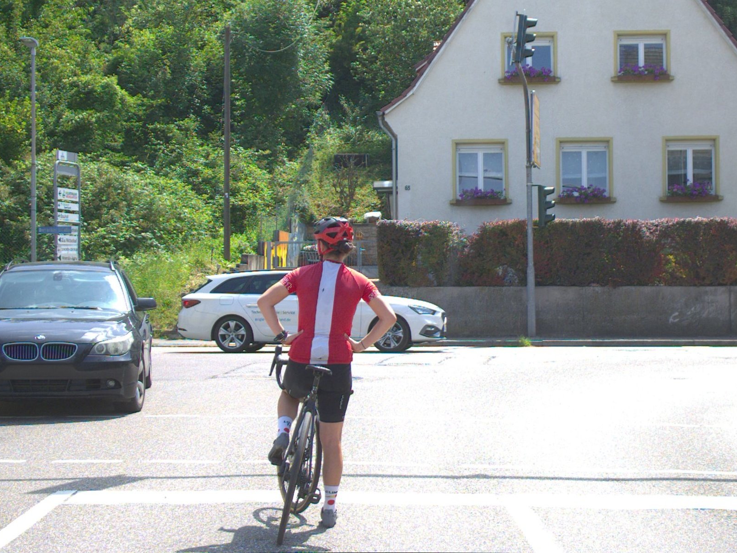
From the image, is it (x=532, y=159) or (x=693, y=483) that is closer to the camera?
(x=693, y=483)

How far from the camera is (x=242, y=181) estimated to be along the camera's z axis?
4292cm

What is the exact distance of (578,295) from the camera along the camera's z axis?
33462 mm

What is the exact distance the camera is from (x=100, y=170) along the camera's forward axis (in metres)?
40.4

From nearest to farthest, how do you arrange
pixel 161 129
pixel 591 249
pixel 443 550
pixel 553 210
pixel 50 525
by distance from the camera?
1. pixel 443 550
2. pixel 50 525
3. pixel 591 249
4. pixel 553 210
5. pixel 161 129

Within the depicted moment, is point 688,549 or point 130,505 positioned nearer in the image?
point 688,549

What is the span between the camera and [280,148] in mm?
57973

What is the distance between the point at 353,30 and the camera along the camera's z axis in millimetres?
69483

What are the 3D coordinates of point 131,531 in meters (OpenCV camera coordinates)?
(-1.31, 1.40, 8.72)

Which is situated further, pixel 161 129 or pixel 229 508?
pixel 161 129

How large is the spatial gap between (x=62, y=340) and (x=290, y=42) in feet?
144

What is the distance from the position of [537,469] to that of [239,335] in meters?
16.1

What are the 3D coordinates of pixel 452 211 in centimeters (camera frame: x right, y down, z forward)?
(208, -159, 3903)

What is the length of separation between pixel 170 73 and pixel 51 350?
43400 mm

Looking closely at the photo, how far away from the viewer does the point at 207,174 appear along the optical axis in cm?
5184

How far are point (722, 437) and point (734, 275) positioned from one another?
66.6 feet

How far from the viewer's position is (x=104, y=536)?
8539 millimetres

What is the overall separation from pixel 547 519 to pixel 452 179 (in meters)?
30.2

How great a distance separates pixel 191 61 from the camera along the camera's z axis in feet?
191

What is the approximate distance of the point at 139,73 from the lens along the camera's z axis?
5598 cm

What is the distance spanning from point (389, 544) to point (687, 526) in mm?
1869

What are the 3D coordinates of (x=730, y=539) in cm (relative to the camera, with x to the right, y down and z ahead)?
(196, 141, 854)

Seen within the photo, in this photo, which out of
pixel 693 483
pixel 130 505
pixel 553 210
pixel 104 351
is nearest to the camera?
pixel 130 505
